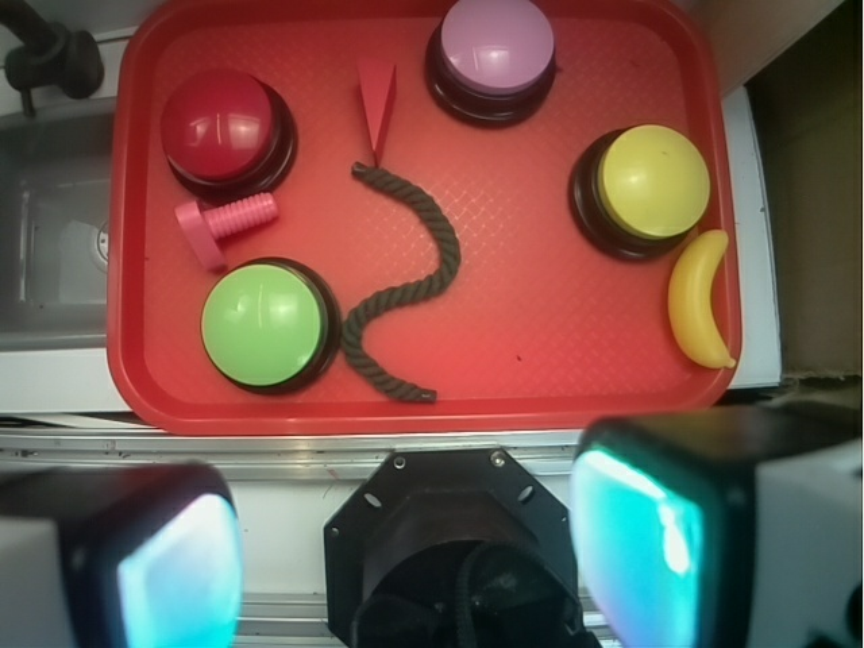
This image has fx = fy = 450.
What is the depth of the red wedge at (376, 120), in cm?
27.6
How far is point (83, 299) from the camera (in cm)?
29.4
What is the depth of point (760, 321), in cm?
29.4
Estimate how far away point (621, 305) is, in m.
0.29
